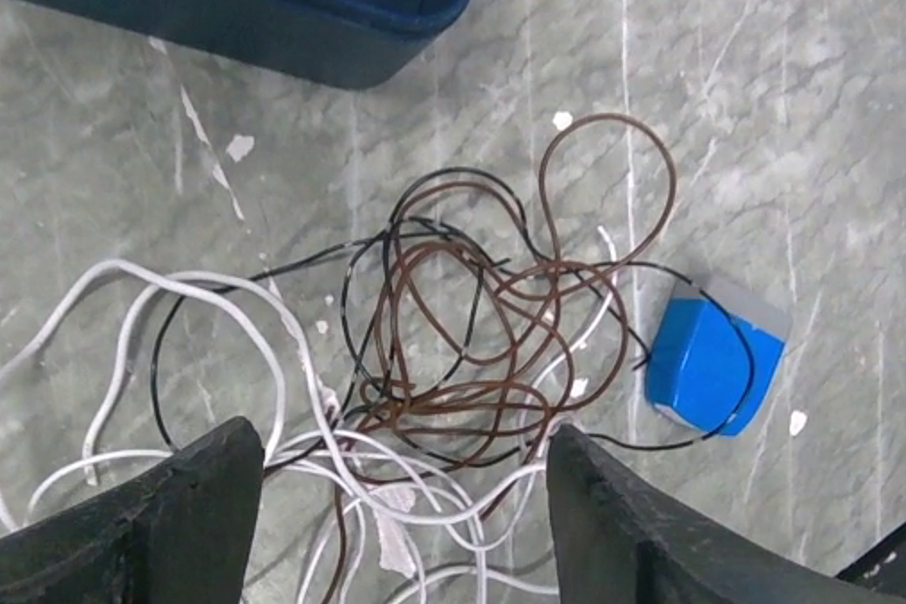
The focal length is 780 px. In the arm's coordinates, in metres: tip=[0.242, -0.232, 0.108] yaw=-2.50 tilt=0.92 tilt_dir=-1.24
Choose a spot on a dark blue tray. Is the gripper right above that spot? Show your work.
Dark blue tray: at (326, 8)
Going straight down, the gripper lands at: (294, 391)
Gap right in the picture ~ -0.004 m
Gap up in the picture ~ 0.098 m
Picture right, in the arm's axes = (cos(yaw), sin(yaw)) = (cos(-2.50), sin(-2.50)) = (-0.801, -0.598)
Picture up, in the arm's axes = (-sin(yaw), cos(yaw)) = (0.598, -0.801)
Move = gap right * picture right + gap up * picture up = -0.004 * (-0.801, -0.598) + 0.098 * (0.598, -0.801) = (0.062, -0.076) m
Target = tip + move = (0.242, -0.232) + (0.062, -0.076) = (0.304, -0.308) m
Length of the move = sqrt(0.062**2 + (-0.076)**2) = 0.098 m
Lined up (within 0.02 m)? 0.098 >= 0.02, so no
